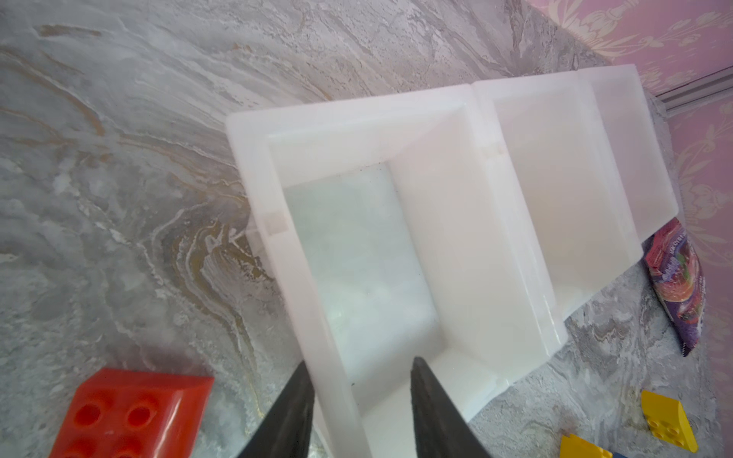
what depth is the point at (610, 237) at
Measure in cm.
19.0
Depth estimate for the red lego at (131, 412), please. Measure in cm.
10.6
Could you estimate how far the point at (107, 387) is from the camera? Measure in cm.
10.5
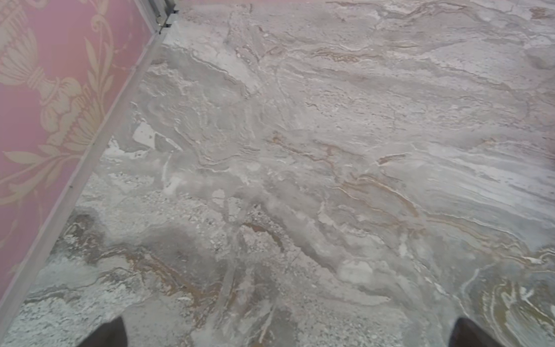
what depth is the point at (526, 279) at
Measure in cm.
21.9
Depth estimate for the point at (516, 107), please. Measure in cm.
28.0
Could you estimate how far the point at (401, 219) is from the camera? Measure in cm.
25.2
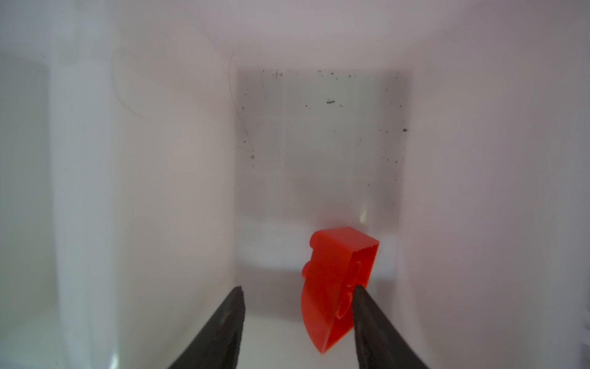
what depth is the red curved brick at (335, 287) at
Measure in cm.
9.2
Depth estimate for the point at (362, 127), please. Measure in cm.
12.0
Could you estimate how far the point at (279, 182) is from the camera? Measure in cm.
12.7
